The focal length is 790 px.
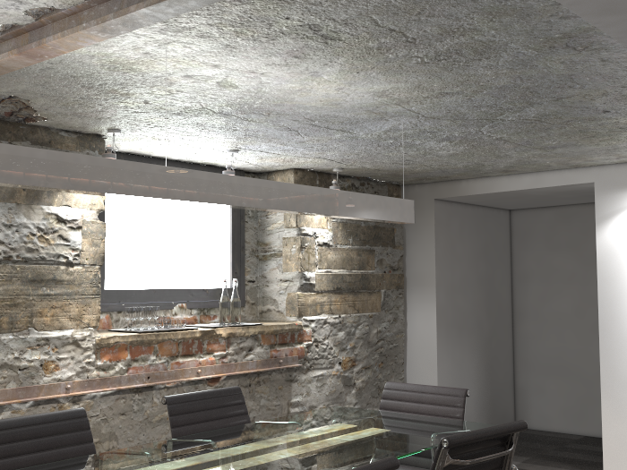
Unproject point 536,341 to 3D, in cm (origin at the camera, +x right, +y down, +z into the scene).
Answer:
(203, 97, 725)

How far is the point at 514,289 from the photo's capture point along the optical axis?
741cm

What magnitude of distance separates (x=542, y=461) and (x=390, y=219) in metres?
3.17

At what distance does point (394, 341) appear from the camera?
637cm

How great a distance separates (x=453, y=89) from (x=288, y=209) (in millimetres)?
881

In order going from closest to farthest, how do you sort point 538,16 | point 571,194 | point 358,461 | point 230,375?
1. point 538,16
2. point 358,461
3. point 230,375
4. point 571,194

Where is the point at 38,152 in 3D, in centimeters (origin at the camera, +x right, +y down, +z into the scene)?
(-80, -24, 230)

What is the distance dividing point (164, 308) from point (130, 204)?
2.28 feet

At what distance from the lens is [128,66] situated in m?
2.94

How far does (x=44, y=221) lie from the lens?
13.1 ft

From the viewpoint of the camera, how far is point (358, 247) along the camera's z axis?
607 centimetres

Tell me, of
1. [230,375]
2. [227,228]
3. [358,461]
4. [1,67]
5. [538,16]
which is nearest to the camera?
[538,16]

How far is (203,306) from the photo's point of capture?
17.4 ft

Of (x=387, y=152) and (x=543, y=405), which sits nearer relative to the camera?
(x=387, y=152)

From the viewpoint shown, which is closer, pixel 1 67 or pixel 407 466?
pixel 1 67

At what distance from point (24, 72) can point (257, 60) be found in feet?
2.98

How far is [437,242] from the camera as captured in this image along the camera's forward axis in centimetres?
643

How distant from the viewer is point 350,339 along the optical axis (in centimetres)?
594

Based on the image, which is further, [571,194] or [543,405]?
[543,405]

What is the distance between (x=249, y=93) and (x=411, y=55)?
0.82 metres

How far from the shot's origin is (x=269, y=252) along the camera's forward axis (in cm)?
571

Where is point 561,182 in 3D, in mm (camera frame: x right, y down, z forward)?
(1785, -381, 5756)

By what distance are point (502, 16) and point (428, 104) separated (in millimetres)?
1186
